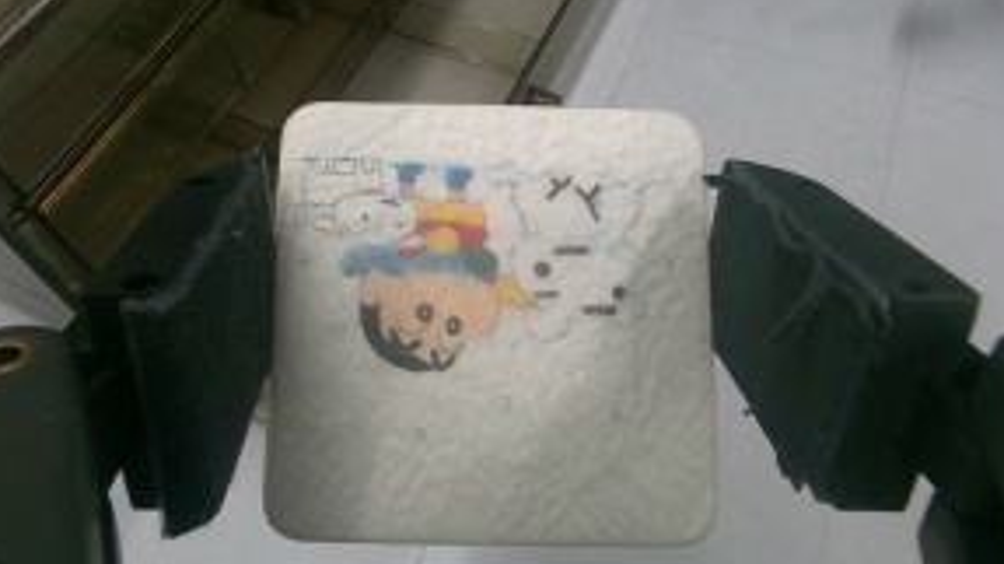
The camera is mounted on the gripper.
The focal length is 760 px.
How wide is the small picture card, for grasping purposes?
5.1 centimeters

